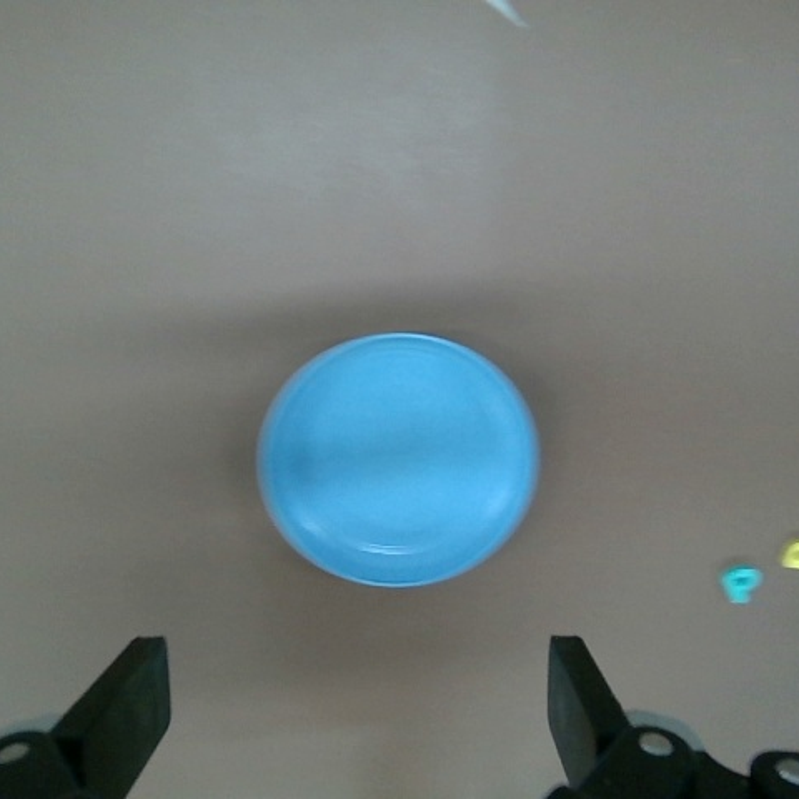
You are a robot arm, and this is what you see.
- What movement along the gripper's own three axes takes its tips to the blue plate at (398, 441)? No need to be exact.
- 1 centimetre right / 1 centimetre up / 32 centimetres forward
